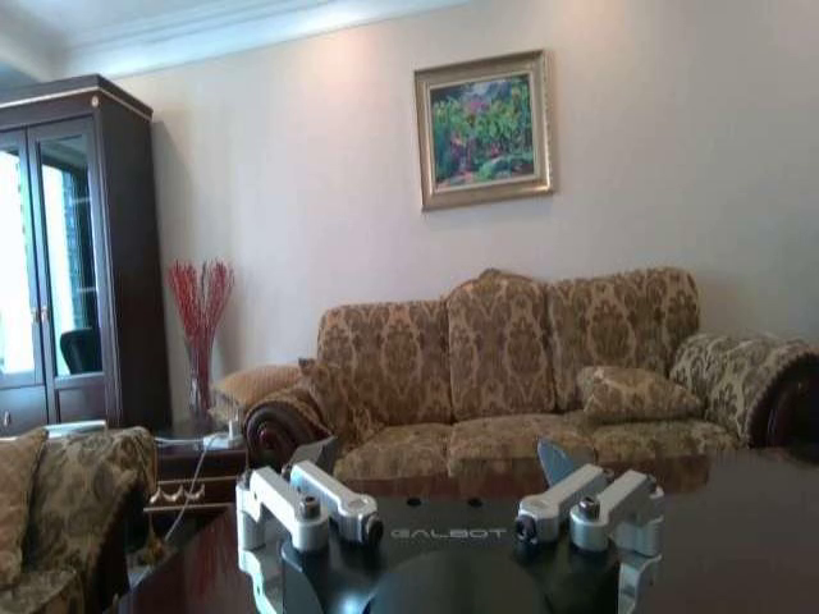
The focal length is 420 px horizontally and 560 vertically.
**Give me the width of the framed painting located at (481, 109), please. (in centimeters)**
76 centimeters.

